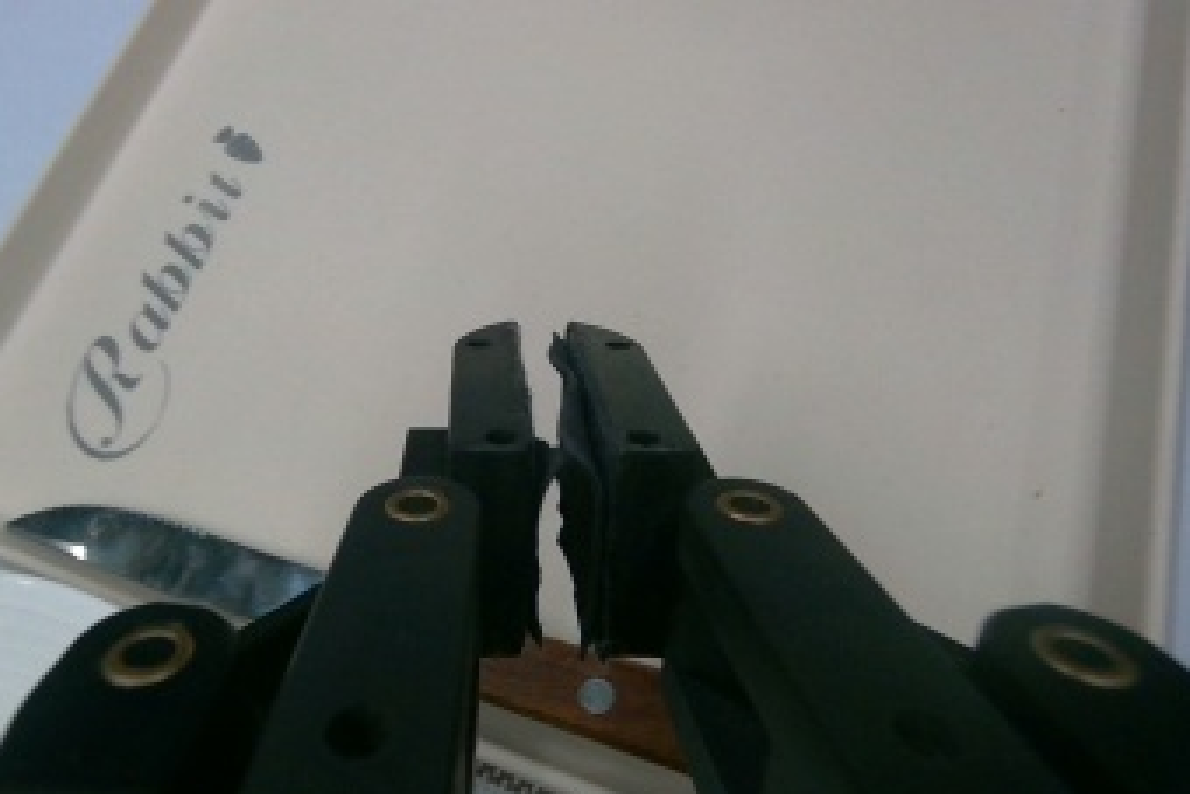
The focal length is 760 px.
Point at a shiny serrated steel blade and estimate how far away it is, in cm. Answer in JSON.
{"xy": [159, 550], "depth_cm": 16.8}
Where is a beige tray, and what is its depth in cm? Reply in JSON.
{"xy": [848, 194], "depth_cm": 16.7}
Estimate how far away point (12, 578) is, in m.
0.14
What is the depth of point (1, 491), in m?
0.19
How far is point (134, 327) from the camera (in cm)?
20.0
